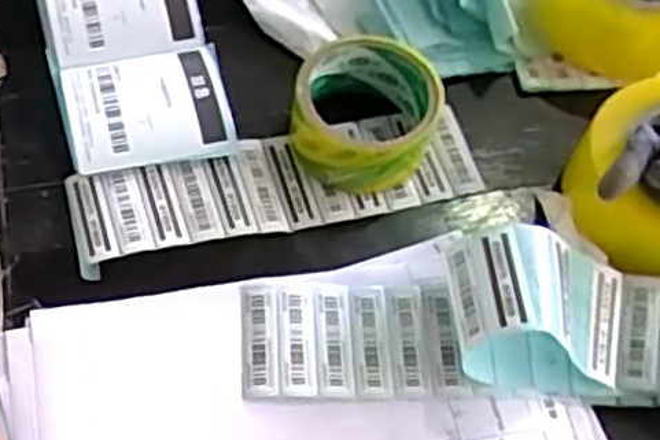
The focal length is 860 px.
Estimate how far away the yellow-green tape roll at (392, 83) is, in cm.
54.8
